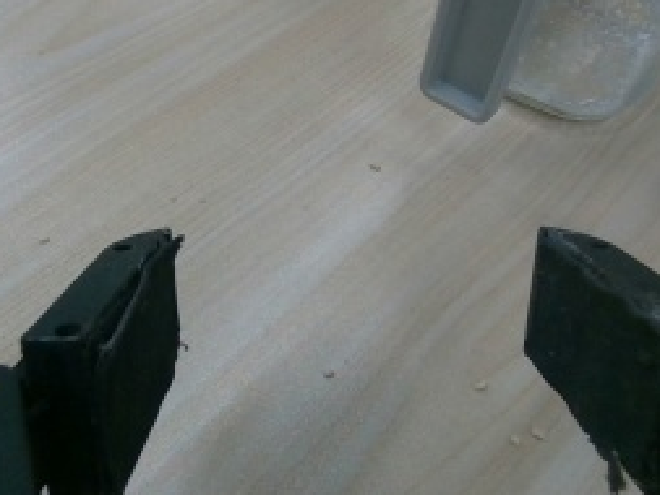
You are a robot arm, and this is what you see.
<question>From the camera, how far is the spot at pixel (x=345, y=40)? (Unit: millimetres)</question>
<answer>Roughly 200 millimetres from the viewpoint.</answer>
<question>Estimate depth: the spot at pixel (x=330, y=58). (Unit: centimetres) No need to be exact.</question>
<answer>The spot at pixel (x=330, y=58) sits about 19 centimetres away.</answer>
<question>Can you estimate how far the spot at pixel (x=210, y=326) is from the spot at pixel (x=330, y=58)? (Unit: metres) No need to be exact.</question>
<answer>About 0.11 metres apart.</answer>
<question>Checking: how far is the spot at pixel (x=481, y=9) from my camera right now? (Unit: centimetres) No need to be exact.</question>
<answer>Roughly 13 centimetres from the viewpoint.</answer>
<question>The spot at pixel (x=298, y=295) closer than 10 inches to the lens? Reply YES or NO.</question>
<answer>YES</answer>
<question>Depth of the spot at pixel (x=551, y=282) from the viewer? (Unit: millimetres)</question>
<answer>Estimated at 91 millimetres.</answer>
